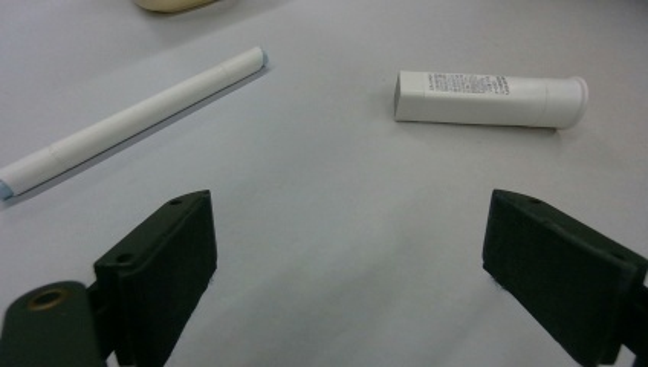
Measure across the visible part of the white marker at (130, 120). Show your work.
Actual size ≈ 1.3 cm
Opposite edges: (125, 110), (137, 133)
Size in pixels = sqrt((137 - 125)^2 + (133 - 110)^2) = 26 px
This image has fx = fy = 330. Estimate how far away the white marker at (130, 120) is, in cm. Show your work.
Distance from the camera = focal length * actual size / size in pixels = 330 * 1.3 / 26 = 16.5 cm
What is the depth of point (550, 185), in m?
0.159
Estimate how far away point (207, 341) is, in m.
0.117
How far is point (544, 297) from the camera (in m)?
0.075
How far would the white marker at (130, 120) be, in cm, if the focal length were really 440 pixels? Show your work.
Distance from the camera = focal length * actual size / size in pixels = 440 * 1.3 / 26 = 22.0 cm
